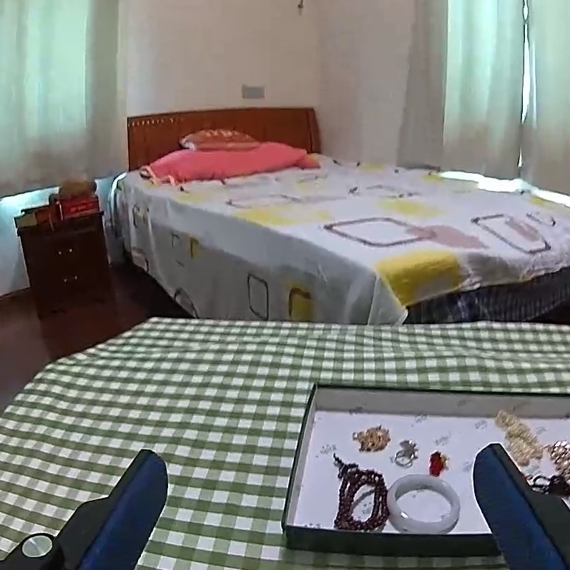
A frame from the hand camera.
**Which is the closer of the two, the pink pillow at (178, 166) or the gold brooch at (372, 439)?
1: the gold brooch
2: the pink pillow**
1

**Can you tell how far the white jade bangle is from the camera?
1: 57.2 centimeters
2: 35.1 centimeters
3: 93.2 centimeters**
2

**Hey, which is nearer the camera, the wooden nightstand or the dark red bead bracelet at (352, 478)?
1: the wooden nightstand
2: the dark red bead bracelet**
2

